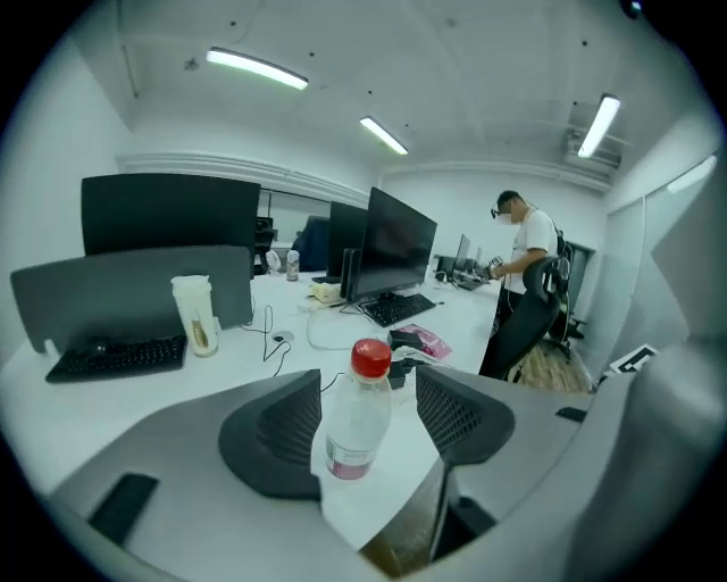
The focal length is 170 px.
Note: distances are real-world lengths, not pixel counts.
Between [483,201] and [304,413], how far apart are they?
12.839 feet

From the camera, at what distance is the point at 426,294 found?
1119mm

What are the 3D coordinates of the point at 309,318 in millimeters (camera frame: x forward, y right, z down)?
(610, -208, 115)

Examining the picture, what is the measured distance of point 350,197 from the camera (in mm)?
3631

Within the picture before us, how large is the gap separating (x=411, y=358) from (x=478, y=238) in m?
3.409

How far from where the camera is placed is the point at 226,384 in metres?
0.270

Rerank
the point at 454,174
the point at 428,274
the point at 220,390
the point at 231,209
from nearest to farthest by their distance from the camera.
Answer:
the point at 220,390, the point at 231,209, the point at 428,274, the point at 454,174

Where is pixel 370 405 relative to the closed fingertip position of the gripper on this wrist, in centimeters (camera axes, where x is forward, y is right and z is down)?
(1.5, -0.4, 4.3)

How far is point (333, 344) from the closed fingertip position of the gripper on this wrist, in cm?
40.8

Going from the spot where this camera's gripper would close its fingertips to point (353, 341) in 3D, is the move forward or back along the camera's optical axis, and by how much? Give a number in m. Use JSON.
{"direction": "forward", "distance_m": 0.407}

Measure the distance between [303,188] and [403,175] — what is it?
2.430 meters

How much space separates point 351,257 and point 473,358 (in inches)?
23.49

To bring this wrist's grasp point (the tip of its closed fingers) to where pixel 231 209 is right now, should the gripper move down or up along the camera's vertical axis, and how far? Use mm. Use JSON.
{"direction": "up", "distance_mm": 306}

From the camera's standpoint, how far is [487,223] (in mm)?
2733

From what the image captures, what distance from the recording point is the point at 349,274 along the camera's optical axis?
0.737 m

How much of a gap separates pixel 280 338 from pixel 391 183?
457.0 cm

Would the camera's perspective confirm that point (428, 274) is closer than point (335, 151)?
Yes

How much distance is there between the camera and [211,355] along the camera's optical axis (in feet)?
1.068

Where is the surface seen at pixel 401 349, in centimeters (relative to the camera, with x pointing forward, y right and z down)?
(41.2, 8.9, 15.6)

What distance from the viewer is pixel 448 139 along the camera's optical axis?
8.643ft

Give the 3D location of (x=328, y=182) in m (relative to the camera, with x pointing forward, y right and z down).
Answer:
(3.057, -0.737, -2.091)

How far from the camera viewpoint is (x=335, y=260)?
0.852m

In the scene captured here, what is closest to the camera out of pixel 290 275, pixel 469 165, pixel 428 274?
pixel 290 275

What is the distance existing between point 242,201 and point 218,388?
0.544 metres

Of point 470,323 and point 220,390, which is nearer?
point 220,390

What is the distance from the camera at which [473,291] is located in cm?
146.3

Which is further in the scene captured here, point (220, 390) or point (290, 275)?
point (290, 275)
